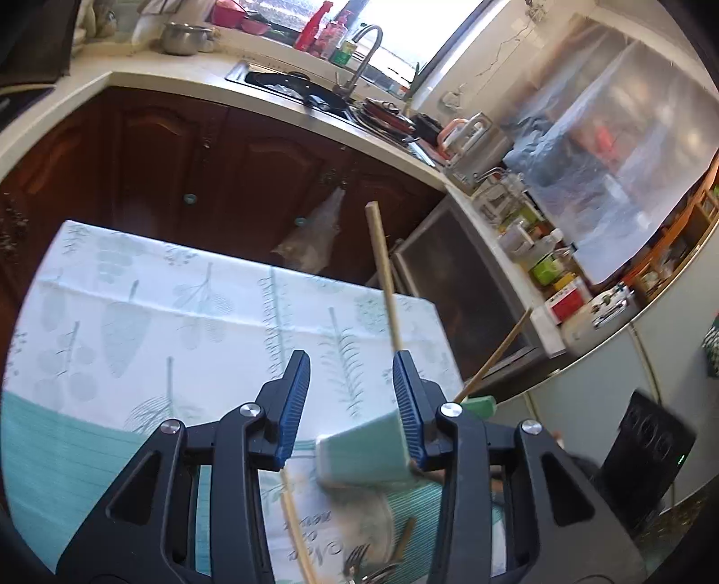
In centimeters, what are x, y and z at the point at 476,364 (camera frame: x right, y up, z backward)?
(44.4, -29.1, -89.3)

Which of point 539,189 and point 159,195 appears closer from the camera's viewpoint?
point 159,195

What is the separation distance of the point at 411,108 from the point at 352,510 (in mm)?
1837

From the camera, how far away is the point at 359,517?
0.754 ft

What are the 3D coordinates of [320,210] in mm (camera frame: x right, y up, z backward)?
(-119, 276, -1037)

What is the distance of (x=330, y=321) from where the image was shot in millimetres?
395

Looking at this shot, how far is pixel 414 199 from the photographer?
3.731ft

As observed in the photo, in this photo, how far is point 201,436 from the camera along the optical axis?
0.205 ft

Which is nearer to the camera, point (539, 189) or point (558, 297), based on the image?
point (558, 297)

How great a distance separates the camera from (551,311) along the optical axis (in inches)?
34.38

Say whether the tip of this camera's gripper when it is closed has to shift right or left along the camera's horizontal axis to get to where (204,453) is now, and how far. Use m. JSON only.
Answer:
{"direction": "left", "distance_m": 0.040}

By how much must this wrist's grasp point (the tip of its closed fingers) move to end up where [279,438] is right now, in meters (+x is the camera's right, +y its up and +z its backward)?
(-0.020, -0.009, 0.063)

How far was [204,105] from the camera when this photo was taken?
58.5 cm

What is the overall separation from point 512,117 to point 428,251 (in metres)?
1.127

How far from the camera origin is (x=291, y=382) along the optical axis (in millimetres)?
90

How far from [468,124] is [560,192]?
0.570 meters

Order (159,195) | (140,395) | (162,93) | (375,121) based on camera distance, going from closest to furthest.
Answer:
(140,395)
(162,93)
(159,195)
(375,121)

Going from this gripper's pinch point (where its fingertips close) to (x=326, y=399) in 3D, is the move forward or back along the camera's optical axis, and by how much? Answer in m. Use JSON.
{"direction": "forward", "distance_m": 0.184}

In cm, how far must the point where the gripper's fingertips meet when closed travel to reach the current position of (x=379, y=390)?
26.4

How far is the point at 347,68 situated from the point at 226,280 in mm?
1397

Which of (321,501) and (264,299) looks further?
(264,299)

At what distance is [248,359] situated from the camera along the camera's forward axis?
0.955 feet

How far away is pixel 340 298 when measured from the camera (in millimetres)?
434

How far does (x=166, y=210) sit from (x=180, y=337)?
2.541 feet

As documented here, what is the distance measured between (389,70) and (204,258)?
1.636 m

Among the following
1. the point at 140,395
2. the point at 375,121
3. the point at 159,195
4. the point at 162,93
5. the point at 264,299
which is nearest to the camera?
the point at 140,395

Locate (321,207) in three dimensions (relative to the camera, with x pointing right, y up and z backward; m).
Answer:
(-0.115, 0.285, -1.029)
